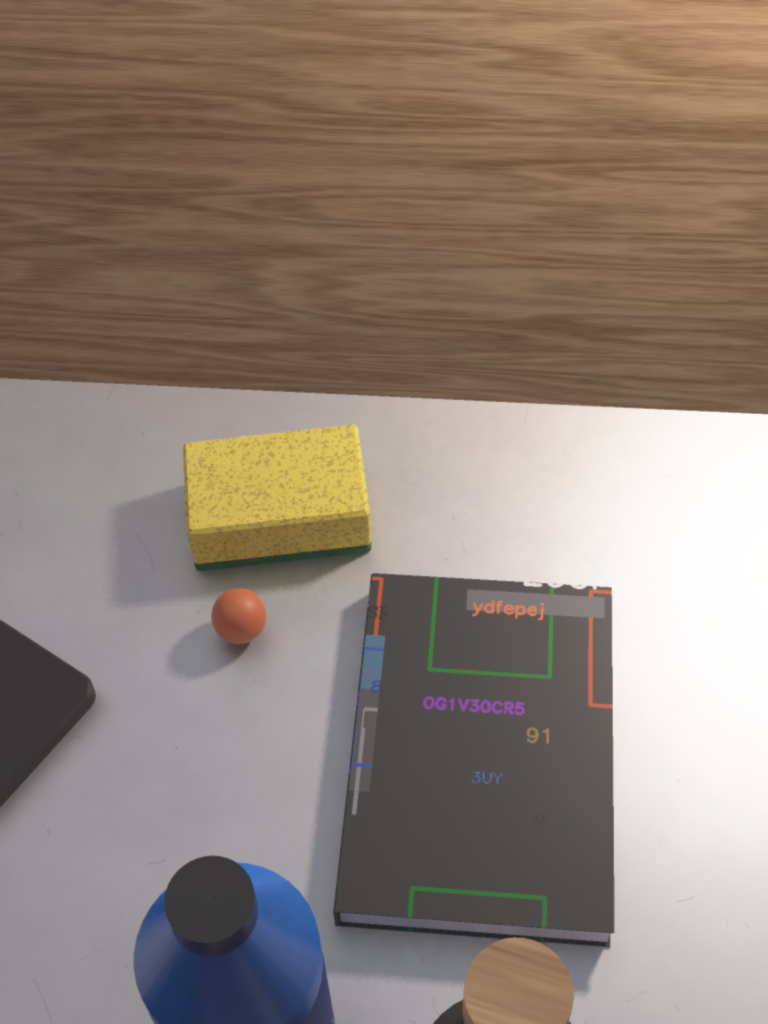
closer one (the sponge @ 276,498, the surface at 362,861): the surface at 362,861
the bottle @ 231,949 z-depth: 0.475 meters
Euclidean distance the surface at 20,746 to the sponge @ 276,498: 0.176 meters
the ball @ 238,616 distance from viewpoint: 0.706 meters
the book @ 482,762 z-depth: 0.664 meters
dist the book @ 482,762 to the surface at 119,482: 0.265 meters
the surface at 419,814 camera range: 0.650 meters
